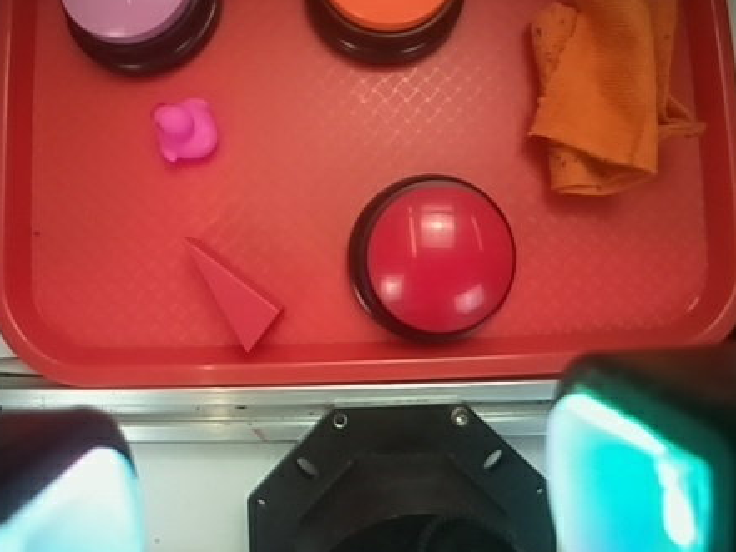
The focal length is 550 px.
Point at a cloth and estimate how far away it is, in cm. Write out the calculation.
Pixel: (604, 79)
Opposite edges: (539, 89), (669, 68)
Size in the image = √((669 − 539)² + (89 − 68)²) = 132 px
Physical size ≈ 6.5 cm
Distance from the camera = focal length × physical size ÷ size in the image = 550 × 6.5 ÷ 132 = 27.1 cm
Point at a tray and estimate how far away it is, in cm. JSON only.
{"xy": [62, 321], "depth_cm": 29.1}
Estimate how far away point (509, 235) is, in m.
0.277
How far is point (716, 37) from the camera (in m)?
0.289
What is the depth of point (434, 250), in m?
0.265
